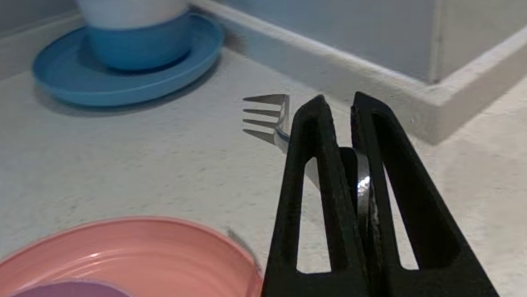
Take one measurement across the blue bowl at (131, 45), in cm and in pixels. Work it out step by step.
Physical size ≈ 10.7 cm
Edge pixels: (93, 51), (191, 36)
Size in pixels = √((191 - 93)² + (51 - 36)²) = 99 px
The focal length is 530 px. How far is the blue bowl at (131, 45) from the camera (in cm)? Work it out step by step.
Depth = focal length × physical size / size in pixels = 530 × 10.7 / 99 = 57.3 cm
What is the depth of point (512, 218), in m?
0.387
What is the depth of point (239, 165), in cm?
44.9
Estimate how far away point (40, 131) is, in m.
0.508
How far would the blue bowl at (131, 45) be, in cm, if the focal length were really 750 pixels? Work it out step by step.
Depth = focal length × physical size / size in pixels = 750 × 10.7 / 99 = 81.1 cm
